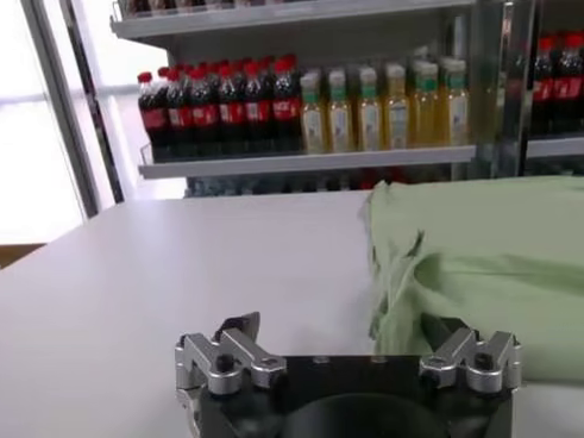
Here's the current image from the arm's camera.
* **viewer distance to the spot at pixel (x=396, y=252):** 0.308 m
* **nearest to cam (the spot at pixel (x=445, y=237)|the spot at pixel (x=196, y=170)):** The spot at pixel (x=445, y=237)
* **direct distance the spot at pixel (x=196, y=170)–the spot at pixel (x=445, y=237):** 0.848 m
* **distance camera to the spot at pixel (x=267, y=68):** 1.011 m
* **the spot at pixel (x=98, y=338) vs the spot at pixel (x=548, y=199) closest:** The spot at pixel (x=98, y=338)
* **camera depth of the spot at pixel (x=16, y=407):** 0.224 m
